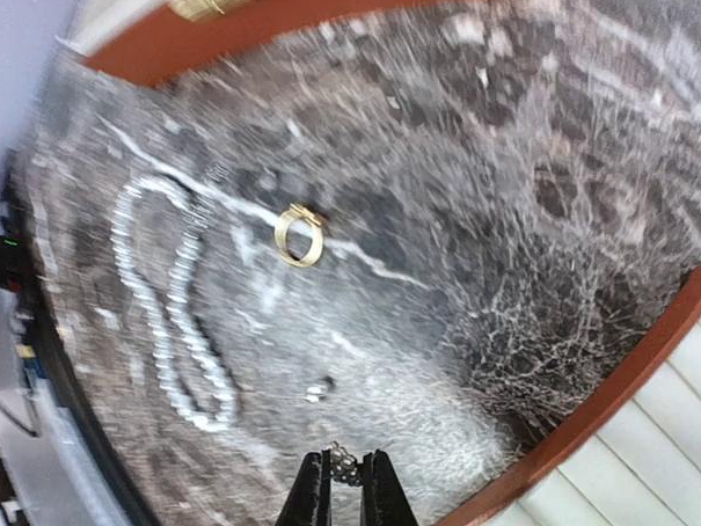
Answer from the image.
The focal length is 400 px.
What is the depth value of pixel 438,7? 5.3 inches.
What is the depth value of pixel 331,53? 6.2 inches.
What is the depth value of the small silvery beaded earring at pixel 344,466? 3.3 inches.
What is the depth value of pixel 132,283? 8.5 inches.
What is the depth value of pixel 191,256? 7.5 inches.
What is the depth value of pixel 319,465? 3.2 inches.
